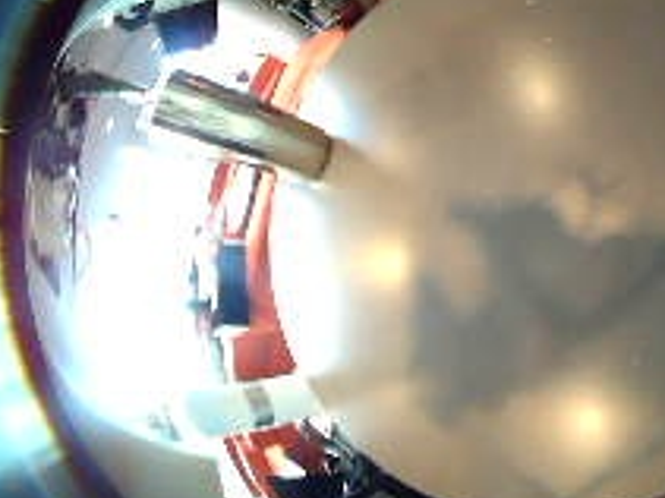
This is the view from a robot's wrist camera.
The distance of the spot at pixel 461,338 from the table at 540,266 is about 9.4 cm.
From the viewpoint of this photo, the spot at pixel 461,338 is 17.8 cm away.
Between the table at 540,266 and the spot at pixel 376,427, the lens is nearest to the table at 540,266.
From the lens, the spot at pixel 285,379 is about 50.7 cm away.
The distance separating the spot at pixel 288,156 and the spot at pixel 316,178 is roughly 6.3 cm.
